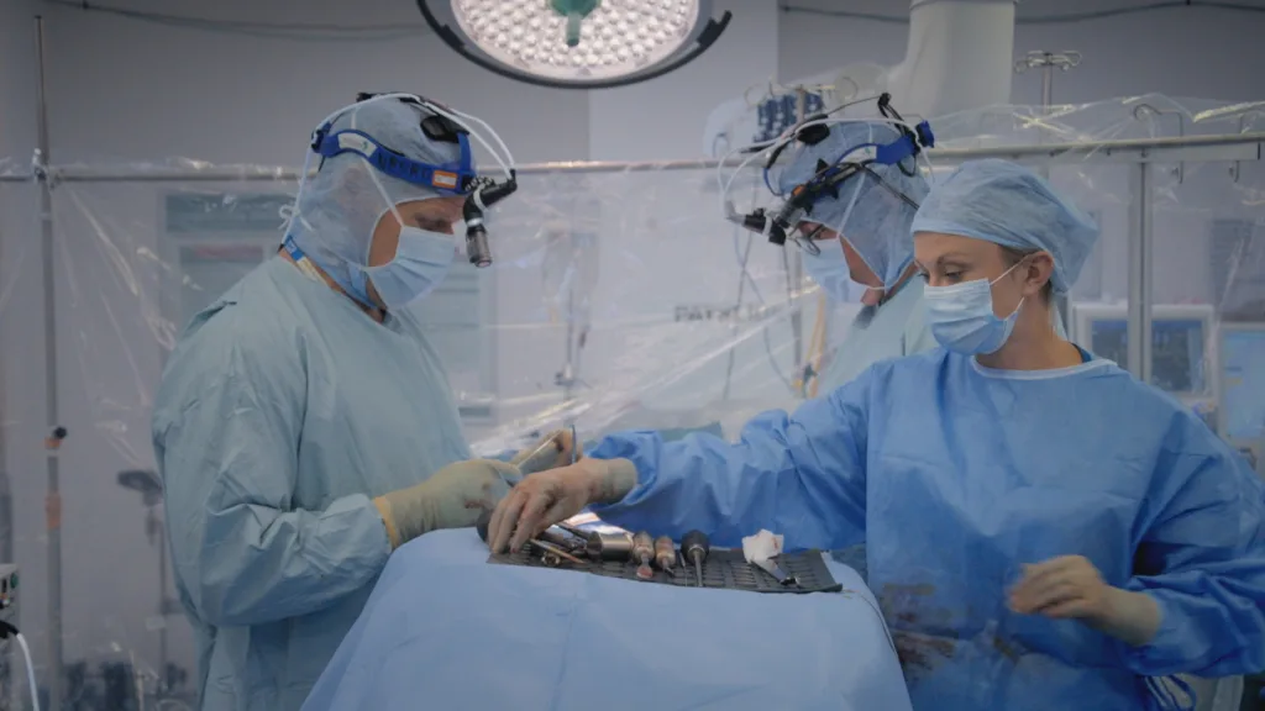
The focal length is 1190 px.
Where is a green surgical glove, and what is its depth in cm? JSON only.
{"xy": [445, 499], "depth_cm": 141.0}
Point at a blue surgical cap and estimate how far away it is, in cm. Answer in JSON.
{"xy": [358, 190], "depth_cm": 154.4}
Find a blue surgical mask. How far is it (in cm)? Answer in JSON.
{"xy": [408, 262], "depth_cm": 157.3}
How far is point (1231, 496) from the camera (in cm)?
119.5
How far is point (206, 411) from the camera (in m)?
1.36
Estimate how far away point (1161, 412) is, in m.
1.24
